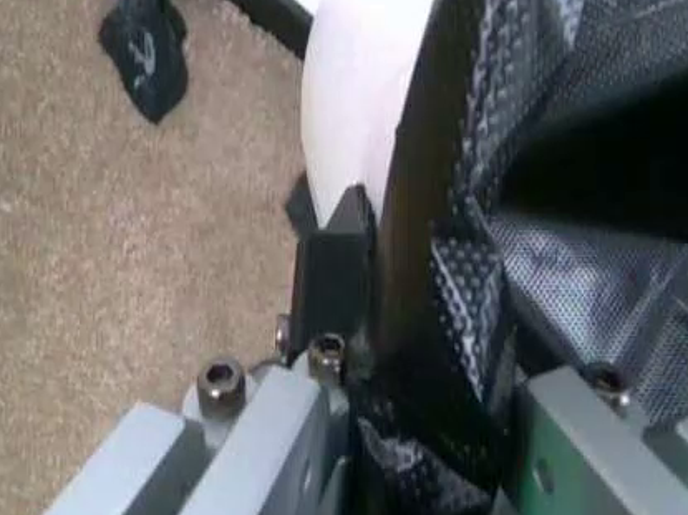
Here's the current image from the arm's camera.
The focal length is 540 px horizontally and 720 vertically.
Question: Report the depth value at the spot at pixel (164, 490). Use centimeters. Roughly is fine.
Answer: About 8 centimeters from the camera.

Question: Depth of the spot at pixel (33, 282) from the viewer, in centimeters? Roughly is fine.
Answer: About 40 centimeters from the camera.

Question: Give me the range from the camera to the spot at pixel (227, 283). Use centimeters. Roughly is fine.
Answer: Close to 52 centimeters.

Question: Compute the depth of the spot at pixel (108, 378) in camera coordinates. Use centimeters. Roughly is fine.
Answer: About 43 centimeters.

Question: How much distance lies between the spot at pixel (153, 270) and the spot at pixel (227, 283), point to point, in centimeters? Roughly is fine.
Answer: Roughly 8 centimeters in a straight line.

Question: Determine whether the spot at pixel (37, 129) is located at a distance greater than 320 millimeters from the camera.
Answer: yes

